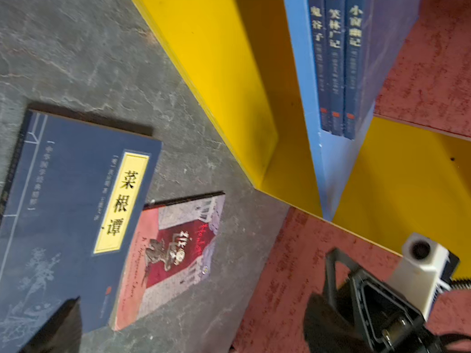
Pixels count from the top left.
**Which way could the pink book seen at (168, 262) slide in the image and risk hitting the navy book seen at (81, 170), right or left?
1) right
2) left**
2)

**If the pink book seen at (168, 262) and the navy book seen at (81, 170) traded places, would the pink book seen at (168, 262) end up to the left or right of the navy book seen at (81, 170)?
1) right
2) left**
2)

**If the photo were read like a map with north at the top, which of the pink book seen at (168, 262) or the navy book seen at (81, 170) would be further north?
1) the pink book
2) the navy book**
2)

